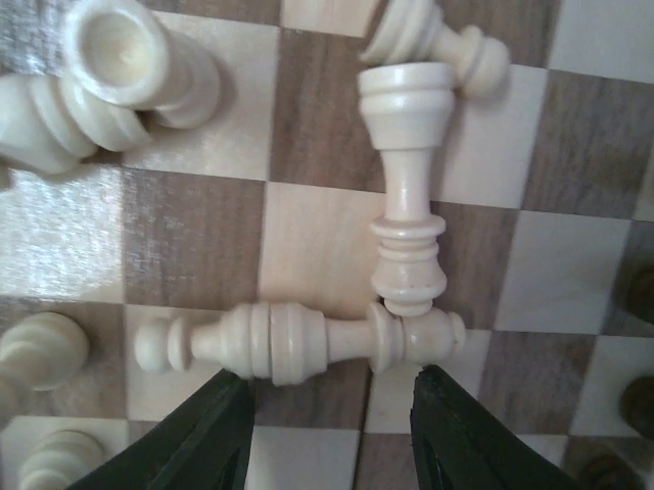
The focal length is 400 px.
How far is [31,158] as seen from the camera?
0.066 metres

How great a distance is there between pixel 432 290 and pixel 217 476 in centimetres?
5.4

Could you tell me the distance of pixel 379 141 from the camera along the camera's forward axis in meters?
0.074

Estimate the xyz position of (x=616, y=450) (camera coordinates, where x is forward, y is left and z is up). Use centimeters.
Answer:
(11.3, -8.3, -5.9)

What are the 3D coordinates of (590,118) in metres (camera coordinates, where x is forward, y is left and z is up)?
(0.089, -0.059, 0.028)

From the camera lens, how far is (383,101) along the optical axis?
0.069 m

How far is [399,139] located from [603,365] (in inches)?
3.42

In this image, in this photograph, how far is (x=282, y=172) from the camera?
0.280ft

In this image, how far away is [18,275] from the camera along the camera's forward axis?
8.6cm

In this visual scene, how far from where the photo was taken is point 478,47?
2.91 inches

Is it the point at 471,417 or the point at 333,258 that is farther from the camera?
the point at 333,258

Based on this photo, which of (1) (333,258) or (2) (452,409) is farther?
(1) (333,258)

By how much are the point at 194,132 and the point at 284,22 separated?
0.028 m

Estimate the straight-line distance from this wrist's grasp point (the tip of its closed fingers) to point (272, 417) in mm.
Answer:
18

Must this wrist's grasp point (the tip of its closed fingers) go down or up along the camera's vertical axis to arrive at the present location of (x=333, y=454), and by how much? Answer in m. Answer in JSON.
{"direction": "down", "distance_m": 0.021}

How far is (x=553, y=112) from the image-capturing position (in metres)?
0.088

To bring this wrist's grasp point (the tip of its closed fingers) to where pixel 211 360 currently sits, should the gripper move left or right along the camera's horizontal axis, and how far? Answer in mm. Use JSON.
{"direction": "left", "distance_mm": 26}

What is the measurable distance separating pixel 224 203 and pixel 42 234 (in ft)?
0.129

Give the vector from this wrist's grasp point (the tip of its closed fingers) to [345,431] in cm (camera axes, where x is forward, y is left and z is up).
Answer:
(0.8, -0.4, -1.4)

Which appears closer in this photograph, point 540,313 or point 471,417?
point 471,417

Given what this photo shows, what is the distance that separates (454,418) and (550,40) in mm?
79

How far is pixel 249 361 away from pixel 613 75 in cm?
9.9

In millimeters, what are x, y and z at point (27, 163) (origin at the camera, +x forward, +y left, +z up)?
(68, 52, 14)

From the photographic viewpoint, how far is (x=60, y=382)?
85mm

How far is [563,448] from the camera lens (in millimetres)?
111
